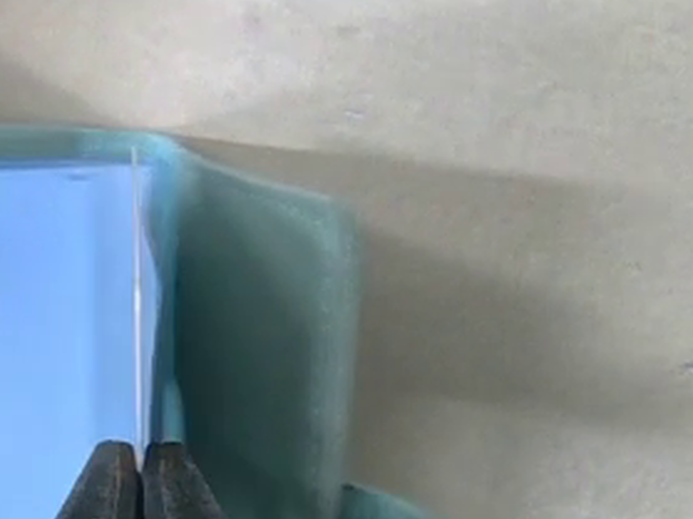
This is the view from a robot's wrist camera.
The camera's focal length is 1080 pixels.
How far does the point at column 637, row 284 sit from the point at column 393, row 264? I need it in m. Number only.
0.041
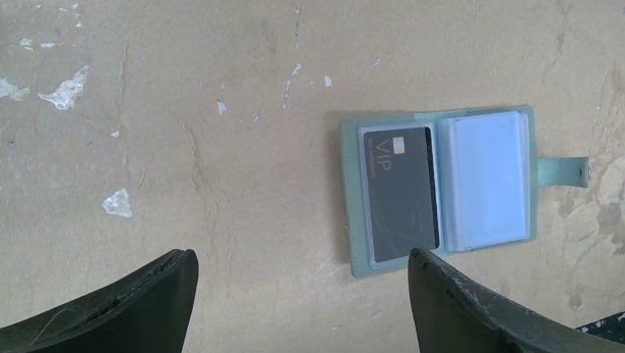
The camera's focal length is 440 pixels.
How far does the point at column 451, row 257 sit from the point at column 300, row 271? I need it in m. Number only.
0.114
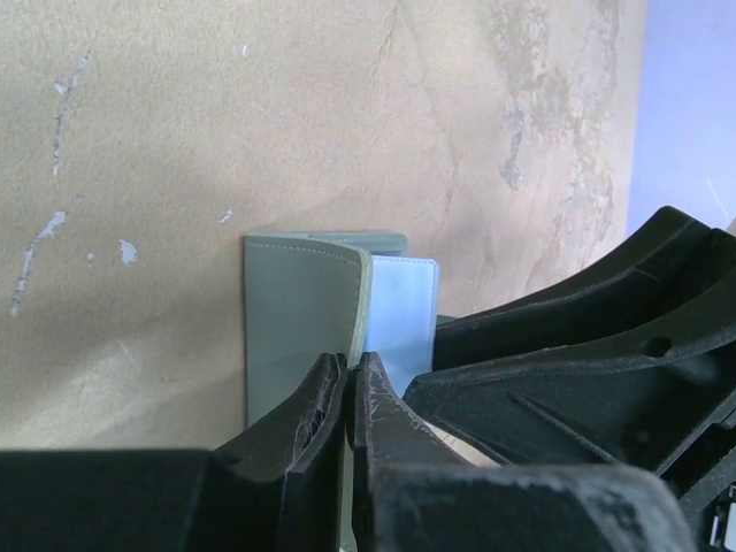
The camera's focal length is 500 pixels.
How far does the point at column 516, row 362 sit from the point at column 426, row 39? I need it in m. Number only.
0.177
